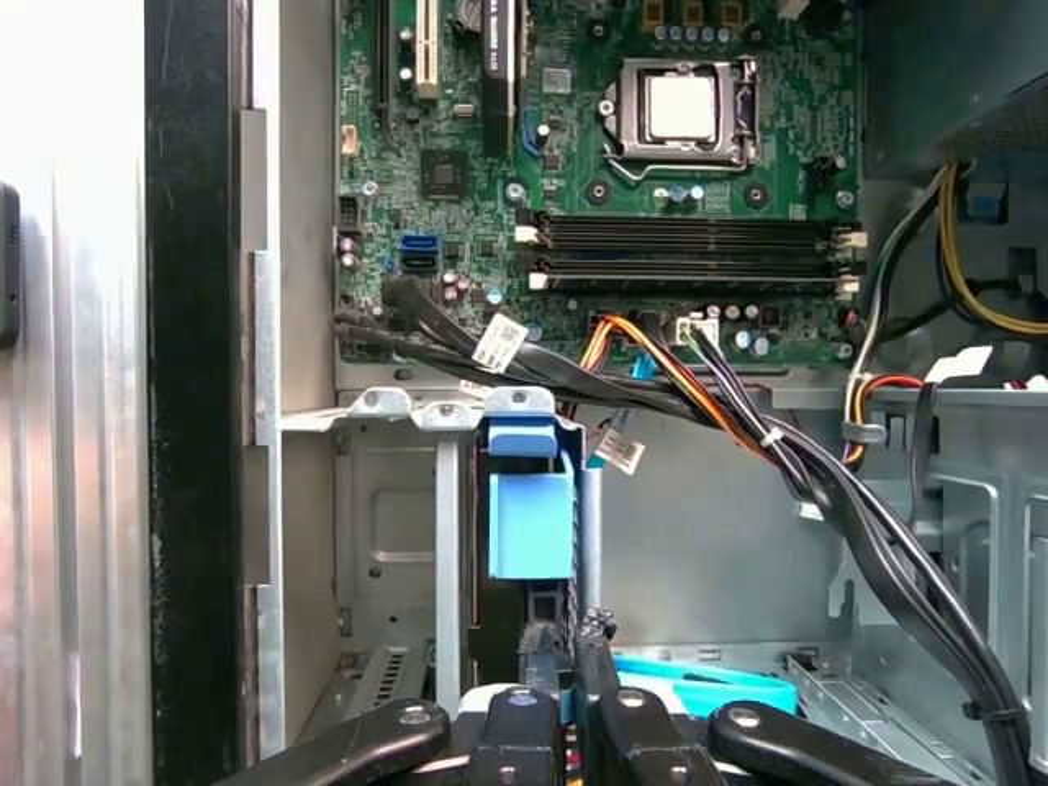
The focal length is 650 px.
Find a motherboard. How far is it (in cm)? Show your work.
Position in the image: (569, 162)
Opposite edges: (341, 184), (857, 184)
Size in pixels = 857 - 341 = 516 px
Actual size ≈ 24.3 cm
Depth = focal length · actual size / size in pixels = 650 · 24.3 / 516 = 30.6 cm
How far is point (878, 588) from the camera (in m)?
0.209
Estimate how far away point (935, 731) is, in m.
0.257
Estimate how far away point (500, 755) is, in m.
0.090
